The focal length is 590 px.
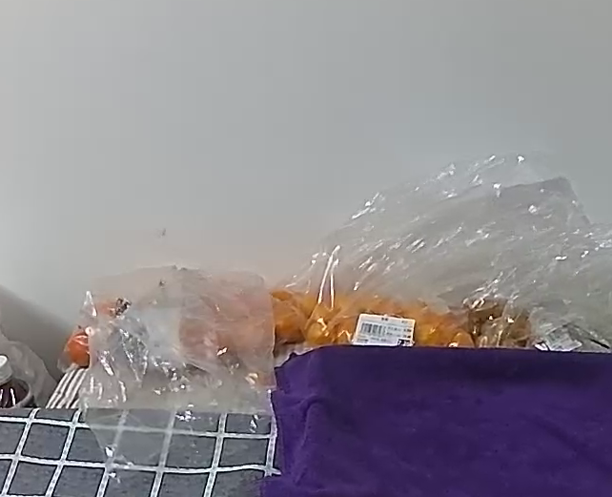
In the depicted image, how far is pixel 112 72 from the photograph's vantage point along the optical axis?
1.957ft

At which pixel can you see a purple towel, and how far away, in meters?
[489, 453], 0.421 meters

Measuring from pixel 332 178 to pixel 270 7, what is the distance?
0.20 meters

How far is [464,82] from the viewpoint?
1.946 ft

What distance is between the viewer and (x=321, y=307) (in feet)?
1.95

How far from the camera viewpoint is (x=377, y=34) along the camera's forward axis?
0.58 meters

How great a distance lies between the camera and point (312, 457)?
38.0 cm

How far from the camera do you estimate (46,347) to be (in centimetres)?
70.6

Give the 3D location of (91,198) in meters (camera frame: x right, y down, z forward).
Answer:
(-0.244, -0.066, 0.643)

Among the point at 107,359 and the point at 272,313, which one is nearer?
the point at 107,359

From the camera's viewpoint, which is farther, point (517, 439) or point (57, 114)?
point (57, 114)

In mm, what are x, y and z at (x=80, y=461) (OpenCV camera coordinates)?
(-183, 159, 420)

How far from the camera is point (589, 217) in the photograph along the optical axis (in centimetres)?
63.1

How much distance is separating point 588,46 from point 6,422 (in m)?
0.69

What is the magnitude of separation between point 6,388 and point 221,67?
0.39m

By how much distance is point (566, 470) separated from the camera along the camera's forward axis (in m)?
0.40

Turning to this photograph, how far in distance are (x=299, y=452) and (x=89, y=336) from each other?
0.759 ft

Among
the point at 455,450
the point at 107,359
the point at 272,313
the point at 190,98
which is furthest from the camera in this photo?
the point at 190,98
